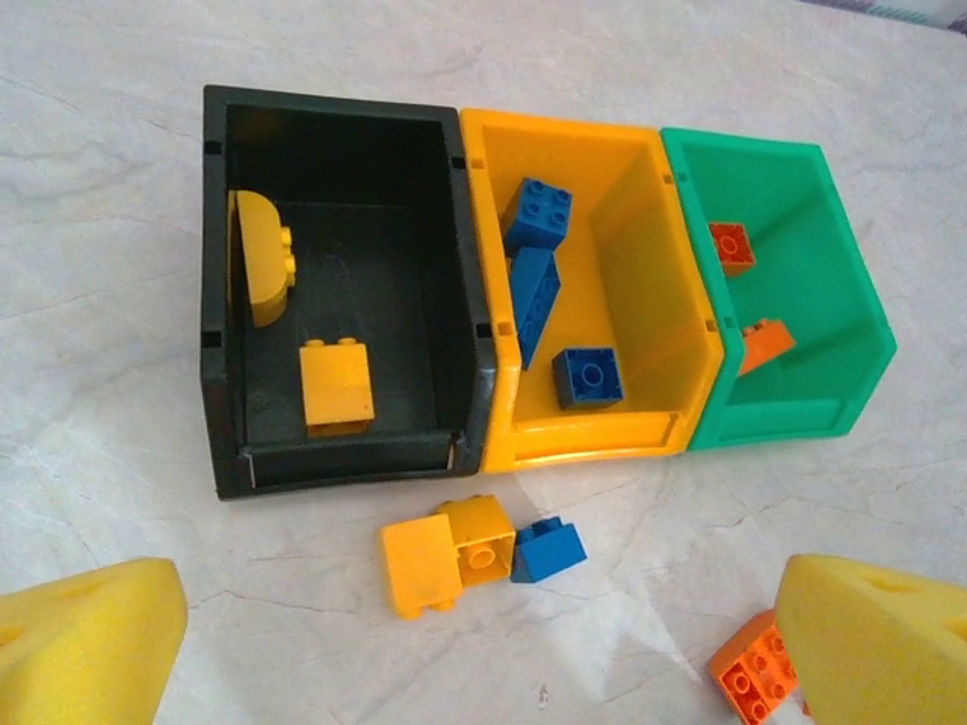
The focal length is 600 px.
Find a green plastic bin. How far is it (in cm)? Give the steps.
Location: (839, 325)
Edge pixels: (770, 140), (796, 438)
Apparent size = sqrt((796 - 770)^2 + (438 - 140)^2) = 299 px
Physical size ≈ 18.2 cm
Depth = focal length * physical size / apparent size = 600 * 18.2 / 299 = 36.5 cm
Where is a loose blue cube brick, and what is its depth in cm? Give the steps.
Location: (547, 549)
Edge pixels: (514, 563), (577, 534)
Apparent size = sqrt((577 - 514)^2 + (563 - 534)^2) = 69 px
Physical size ≈ 3.4 cm
Depth = focal length * physical size / apparent size = 600 * 3.4 / 69 = 29.6 cm
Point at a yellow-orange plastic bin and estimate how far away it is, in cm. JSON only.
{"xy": [644, 286], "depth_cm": 34.4}
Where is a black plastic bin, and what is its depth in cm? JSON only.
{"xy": [222, 348], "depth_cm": 22.9}
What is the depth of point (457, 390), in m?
0.29
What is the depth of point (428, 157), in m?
0.32
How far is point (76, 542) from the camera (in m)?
0.26
